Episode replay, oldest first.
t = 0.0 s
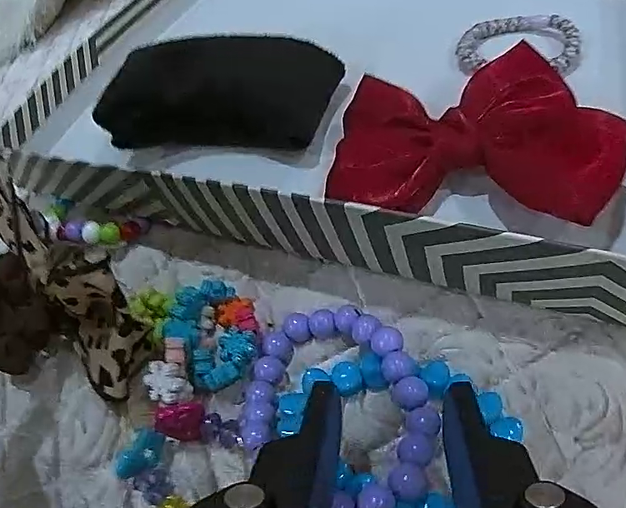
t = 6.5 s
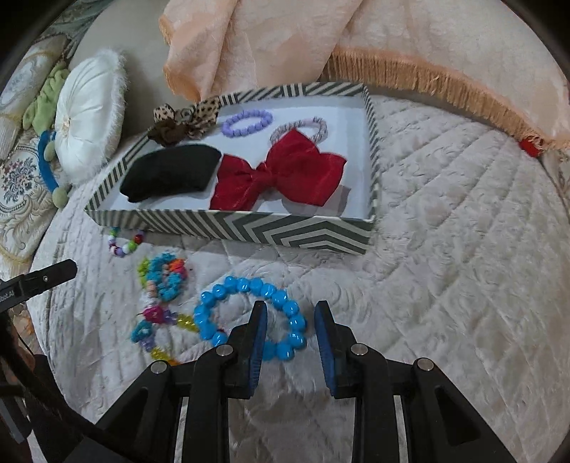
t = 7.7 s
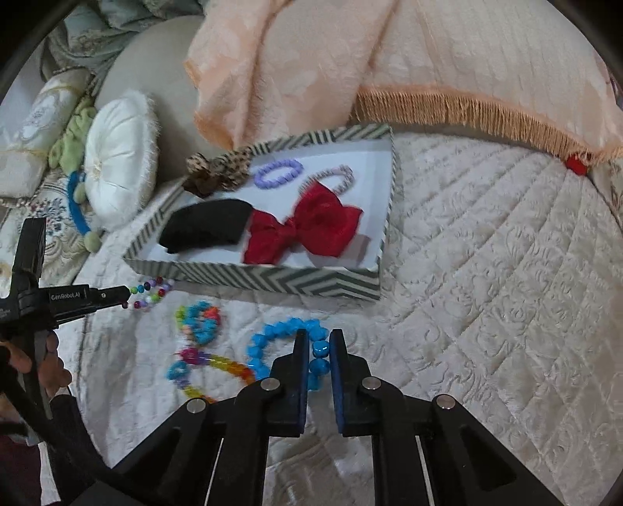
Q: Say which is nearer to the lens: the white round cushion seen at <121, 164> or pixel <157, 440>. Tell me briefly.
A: The nearer one is pixel <157, 440>.
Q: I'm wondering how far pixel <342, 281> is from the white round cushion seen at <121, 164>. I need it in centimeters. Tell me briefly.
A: Best guess: 57cm.
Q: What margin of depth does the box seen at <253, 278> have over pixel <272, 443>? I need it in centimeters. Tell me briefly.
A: The gap is 5cm.
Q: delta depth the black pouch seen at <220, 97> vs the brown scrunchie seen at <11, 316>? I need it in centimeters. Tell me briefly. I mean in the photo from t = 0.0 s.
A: Looks like 3cm.
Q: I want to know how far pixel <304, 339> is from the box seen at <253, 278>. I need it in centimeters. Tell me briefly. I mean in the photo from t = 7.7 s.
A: Around 8cm, point to point.
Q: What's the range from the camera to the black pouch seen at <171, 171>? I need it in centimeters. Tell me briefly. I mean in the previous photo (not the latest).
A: Somewhere near 18cm.
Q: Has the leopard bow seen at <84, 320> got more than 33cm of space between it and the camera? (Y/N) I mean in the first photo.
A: N
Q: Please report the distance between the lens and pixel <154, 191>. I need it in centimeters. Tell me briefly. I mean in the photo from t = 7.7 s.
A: I'd say 53cm.
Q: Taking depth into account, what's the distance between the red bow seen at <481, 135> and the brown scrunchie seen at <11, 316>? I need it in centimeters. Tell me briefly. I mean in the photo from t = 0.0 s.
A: ~19cm
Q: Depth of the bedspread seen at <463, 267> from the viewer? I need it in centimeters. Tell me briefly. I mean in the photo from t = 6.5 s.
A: About 12cm.
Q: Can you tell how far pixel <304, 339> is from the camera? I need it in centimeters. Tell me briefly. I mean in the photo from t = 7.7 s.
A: I'd estimate 11cm.
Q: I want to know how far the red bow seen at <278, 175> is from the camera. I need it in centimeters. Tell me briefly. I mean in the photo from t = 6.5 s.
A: I'd estimate 16cm.
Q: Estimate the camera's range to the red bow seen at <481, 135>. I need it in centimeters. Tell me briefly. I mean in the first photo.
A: Close to 17cm.
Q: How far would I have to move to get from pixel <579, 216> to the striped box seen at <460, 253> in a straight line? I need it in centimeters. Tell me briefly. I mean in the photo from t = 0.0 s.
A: About 4cm, straight-line.
